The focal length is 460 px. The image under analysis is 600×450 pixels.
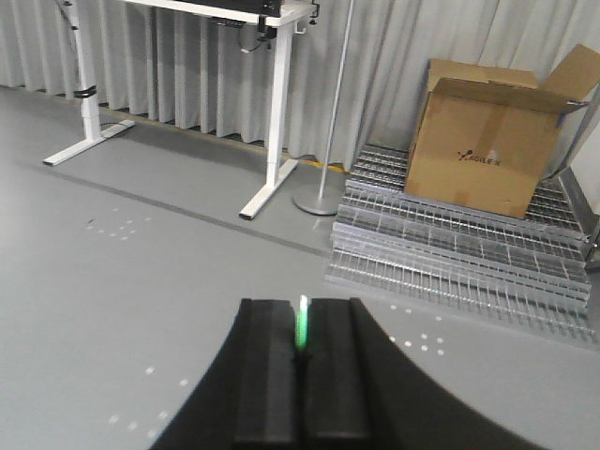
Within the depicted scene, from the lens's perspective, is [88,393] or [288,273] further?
[288,273]

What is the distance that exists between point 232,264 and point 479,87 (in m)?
1.102

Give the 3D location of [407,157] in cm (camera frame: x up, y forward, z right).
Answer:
(25.7, 232.9, 54.5)

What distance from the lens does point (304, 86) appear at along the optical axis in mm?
2439

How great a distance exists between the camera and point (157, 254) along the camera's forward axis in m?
1.763

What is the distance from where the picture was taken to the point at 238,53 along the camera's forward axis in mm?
2447

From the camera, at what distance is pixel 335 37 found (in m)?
2.299

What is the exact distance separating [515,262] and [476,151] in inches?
17.90

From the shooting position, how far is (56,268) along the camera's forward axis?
1.636 m

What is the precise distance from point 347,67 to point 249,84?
1.769 feet

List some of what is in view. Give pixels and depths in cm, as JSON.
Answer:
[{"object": "green spoon", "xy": [302, 330], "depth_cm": 10.6}]

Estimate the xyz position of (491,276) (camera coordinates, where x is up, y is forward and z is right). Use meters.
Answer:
(-0.257, 1.770, 0.734)

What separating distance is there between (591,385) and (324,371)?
1.727 meters

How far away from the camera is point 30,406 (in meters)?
1.186

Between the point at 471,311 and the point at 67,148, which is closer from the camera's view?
the point at 471,311

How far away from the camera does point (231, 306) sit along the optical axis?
1568mm

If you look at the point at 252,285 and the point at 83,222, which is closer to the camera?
the point at 252,285

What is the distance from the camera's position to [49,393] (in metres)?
1.222
